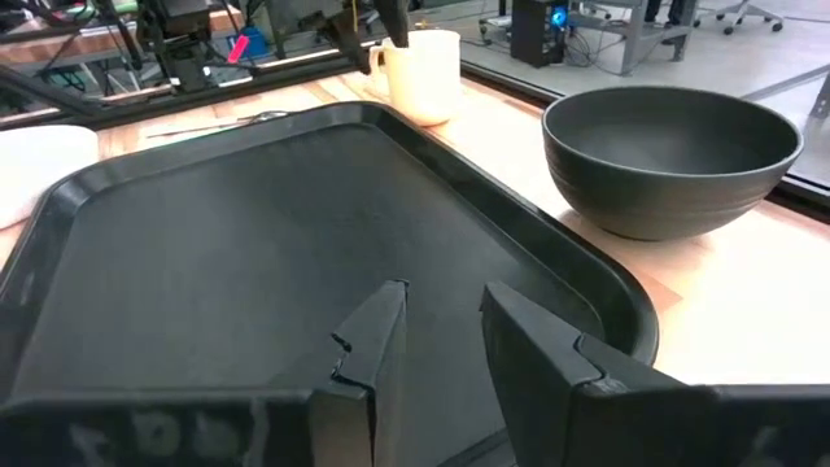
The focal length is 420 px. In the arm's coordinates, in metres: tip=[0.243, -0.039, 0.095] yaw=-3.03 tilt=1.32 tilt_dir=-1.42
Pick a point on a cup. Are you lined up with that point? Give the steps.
Cup: pixel (416, 83)
Where the gripper would land if it went straight down: below the picture
Error right in the picture ≈ -0.015 m
Error up in the picture ≈ 0.388 m
Picture right, in the arm's axes = (cos(yaw), sin(yaw)) = (cos(-3.03), sin(-3.03)) = (-0.994, -0.111)
Picture up, in the arm's axes = (-sin(yaw), cos(yaw)) = (0.111, -0.994)
Move = error right * picture right + error up * picture up = -0.015 * (-0.994, -0.111) + 0.388 * (0.111, -0.994) = (0.058, -0.384) m
Target = tip + move = (0.243, -0.039) + (0.058, -0.384) = (0.301, -0.423) m
Length of the move = sqrt(0.058^2 + (-0.384)^2) = 0.388 m
Lined up (within 0.02 m)? 0.388 >= 0.02, so no
